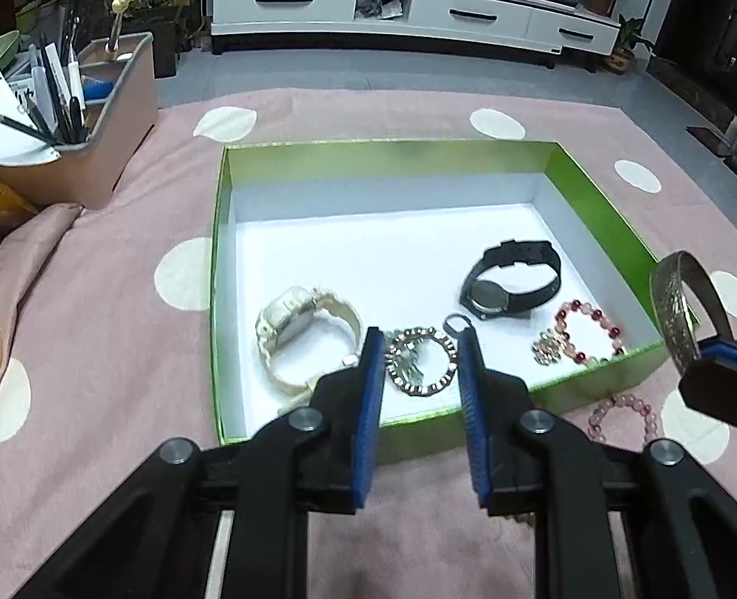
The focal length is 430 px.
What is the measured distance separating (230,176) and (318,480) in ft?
0.857

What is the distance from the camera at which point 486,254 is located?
273 millimetres

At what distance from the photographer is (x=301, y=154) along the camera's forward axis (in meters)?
0.289

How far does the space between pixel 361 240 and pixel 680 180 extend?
465 mm

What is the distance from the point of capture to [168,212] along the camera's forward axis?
329 mm

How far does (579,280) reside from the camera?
0.322 metres

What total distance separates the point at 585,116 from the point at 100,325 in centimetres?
64.2

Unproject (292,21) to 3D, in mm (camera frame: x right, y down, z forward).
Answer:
(-342, -1100, 1450)

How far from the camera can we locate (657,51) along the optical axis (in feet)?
6.632

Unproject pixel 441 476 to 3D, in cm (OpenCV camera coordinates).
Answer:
(3.8, 10.1, 22.6)

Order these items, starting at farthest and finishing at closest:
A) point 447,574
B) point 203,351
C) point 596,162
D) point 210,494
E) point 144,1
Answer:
point 144,1
point 596,162
point 203,351
point 447,574
point 210,494

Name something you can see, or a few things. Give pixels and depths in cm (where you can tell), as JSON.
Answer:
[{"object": "white floor", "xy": [384, 247], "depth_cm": 32.8}, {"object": "red-and-clear bead bracelet", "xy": [586, 332]}, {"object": "pale pink bead bracelet", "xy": [621, 415]}, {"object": "small beaded ring-shaped bracelet", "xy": [419, 361]}, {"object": "cream-coloured wristwatch", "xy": [300, 325], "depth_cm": 26.2}, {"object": "black strap wristwatch", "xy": [510, 279], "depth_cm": 32.0}]

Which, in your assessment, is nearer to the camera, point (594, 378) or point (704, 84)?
point (594, 378)

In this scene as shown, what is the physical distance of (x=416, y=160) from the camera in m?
0.313

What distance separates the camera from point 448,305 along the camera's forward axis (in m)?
0.300

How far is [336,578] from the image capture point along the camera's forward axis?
18.6cm

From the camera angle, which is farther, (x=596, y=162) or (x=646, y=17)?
(x=646, y=17)

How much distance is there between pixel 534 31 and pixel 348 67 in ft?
3.091
